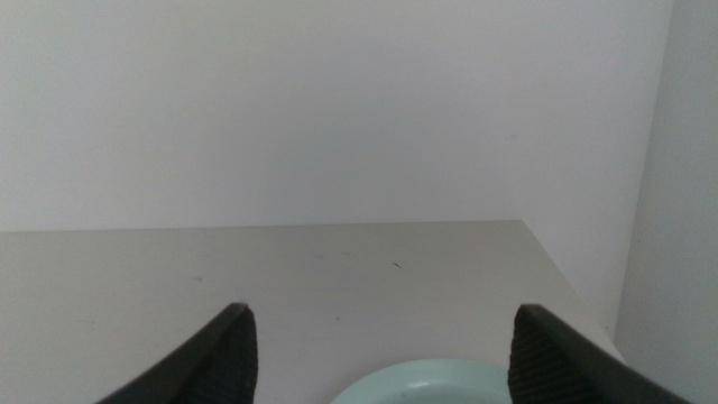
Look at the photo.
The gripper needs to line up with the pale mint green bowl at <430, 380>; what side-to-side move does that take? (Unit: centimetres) Right: 4.4 cm
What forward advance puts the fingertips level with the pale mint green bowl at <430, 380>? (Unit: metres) 0.199 m
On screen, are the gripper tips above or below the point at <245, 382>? Above
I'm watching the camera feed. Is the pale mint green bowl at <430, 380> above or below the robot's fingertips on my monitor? Below
